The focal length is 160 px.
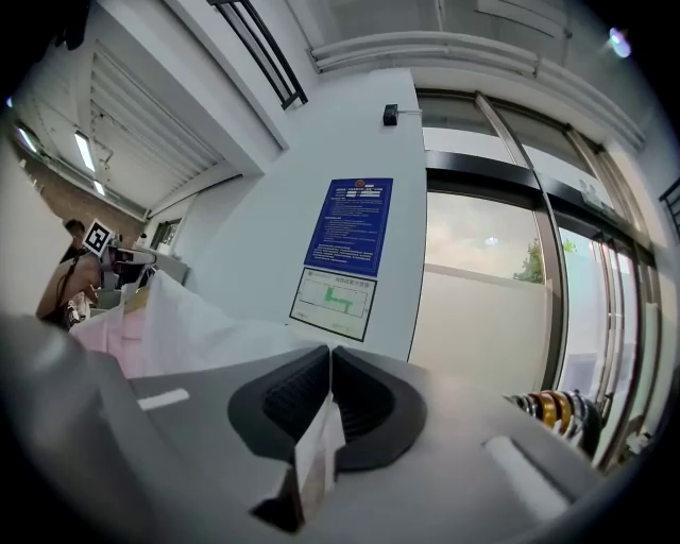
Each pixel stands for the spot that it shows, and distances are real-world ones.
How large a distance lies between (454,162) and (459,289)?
849mm

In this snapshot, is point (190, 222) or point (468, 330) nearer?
point (468, 330)

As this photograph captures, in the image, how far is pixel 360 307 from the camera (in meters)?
0.53

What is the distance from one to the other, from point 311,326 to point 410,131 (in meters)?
1.12

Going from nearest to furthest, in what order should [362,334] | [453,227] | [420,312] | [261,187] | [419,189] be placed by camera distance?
[362,334] < [419,189] < [420,312] < [453,227] < [261,187]

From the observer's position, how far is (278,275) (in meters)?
0.68

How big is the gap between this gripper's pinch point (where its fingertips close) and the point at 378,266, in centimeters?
46.9

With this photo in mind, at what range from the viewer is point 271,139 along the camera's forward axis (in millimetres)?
973

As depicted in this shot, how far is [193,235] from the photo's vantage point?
1176mm

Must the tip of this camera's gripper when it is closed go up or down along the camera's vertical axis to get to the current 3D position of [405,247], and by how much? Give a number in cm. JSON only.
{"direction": "up", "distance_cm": 13.2}

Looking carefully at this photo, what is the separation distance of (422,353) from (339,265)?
1.919 feet

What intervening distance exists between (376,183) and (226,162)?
4.932ft

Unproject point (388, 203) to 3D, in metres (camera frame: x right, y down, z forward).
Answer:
(0.205, -0.267, 0.604)

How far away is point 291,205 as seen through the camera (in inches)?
31.19

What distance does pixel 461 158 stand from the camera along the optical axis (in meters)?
0.80

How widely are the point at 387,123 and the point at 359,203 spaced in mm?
650

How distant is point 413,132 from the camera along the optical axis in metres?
0.69

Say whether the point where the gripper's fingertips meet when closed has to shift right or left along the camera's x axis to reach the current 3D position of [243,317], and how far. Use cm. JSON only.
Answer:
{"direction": "left", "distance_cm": 43.8}

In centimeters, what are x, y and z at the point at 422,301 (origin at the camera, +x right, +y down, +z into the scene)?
(43.0, 16.1, 74.8)

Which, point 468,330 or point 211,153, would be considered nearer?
point 468,330

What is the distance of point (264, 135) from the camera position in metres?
0.91

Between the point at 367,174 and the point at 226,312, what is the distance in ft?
3.25

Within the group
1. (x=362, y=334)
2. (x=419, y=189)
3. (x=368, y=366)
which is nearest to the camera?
(x=368, y=366)

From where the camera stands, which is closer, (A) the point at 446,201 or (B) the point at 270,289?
(B) the point at 270,289

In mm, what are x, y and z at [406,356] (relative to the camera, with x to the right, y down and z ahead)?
(213, 269, 438)

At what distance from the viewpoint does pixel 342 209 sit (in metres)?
0.66

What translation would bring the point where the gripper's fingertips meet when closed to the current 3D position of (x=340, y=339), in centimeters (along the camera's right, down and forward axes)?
(1.8, 18.3, 40.8)
